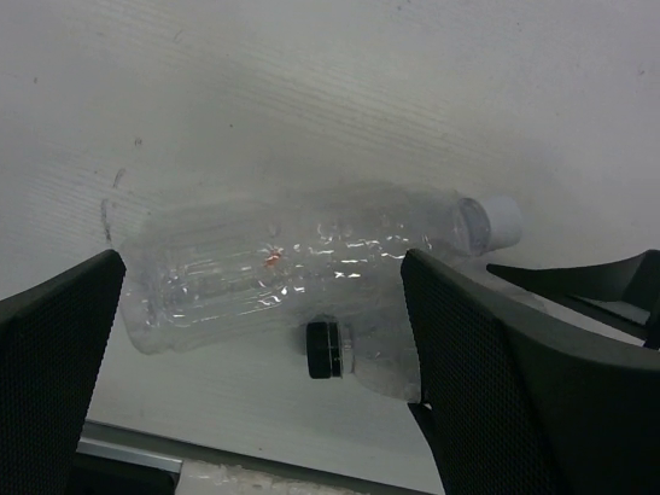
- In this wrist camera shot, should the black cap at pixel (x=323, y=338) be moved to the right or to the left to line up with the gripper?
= left
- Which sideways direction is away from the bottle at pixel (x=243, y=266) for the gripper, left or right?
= right
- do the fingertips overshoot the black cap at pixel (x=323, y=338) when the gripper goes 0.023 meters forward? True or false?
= False.
